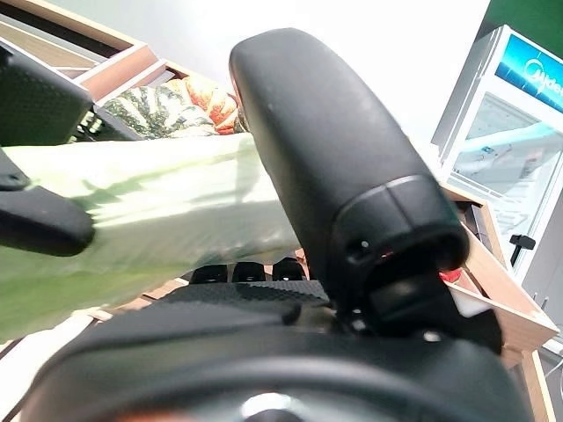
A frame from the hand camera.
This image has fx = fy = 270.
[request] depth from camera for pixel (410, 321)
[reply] 5.3 centimetres.
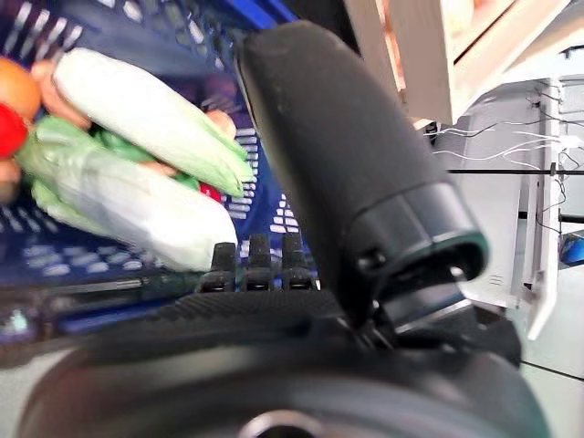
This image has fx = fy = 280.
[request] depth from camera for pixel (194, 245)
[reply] 22.0 centimetres.
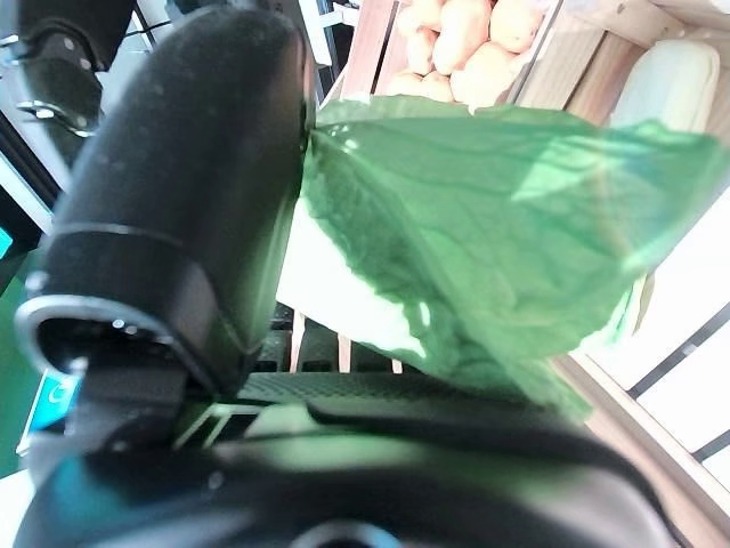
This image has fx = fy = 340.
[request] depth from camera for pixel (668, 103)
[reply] 30.7 centimetres.
